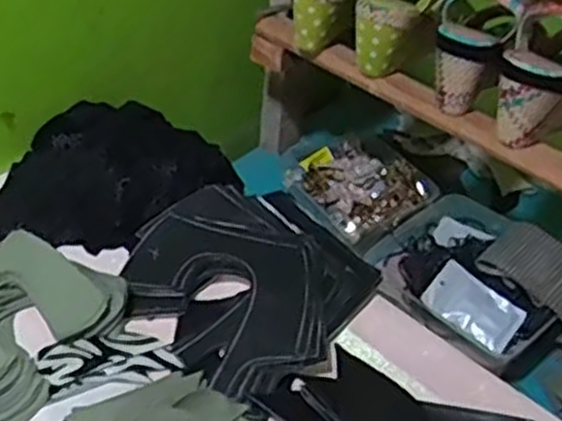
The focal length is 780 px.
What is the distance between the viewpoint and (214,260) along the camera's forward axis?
0.759 meters

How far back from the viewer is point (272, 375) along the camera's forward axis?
2.239 ft

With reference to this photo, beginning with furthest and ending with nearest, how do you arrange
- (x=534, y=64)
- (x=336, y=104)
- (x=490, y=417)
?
1. (x=336, y=104)
2. (x=534, y=64)
3. (x=490, y=417)

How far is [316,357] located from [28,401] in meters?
0.249

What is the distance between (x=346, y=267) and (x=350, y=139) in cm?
36.4

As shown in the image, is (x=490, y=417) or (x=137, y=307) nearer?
(x=490, y=417)

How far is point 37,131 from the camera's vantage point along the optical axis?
85.9 cm

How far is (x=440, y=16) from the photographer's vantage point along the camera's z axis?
82.7 centimetres

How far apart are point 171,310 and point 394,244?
329mm

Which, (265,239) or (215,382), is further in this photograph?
(265,239)

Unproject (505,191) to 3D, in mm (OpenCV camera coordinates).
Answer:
(316, -28, 1130)

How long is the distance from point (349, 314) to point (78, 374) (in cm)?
25.3

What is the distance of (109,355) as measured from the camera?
27.25 inches

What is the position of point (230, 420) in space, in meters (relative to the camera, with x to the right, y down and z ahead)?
(-0.043, 0.174, 0.651)

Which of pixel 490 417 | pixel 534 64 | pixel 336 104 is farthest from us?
pixel 336 104

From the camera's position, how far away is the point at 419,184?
1008 mm

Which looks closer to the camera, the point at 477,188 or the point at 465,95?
the point at 465,95

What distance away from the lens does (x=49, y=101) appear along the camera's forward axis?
86.1 cm

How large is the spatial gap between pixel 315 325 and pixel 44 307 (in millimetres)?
251

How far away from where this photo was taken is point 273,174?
45.32 inches

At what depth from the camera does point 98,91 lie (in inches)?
35.87

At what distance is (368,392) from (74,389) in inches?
9.85

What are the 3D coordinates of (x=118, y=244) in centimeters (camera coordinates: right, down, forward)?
(-16.8, 3.5, 79.2)
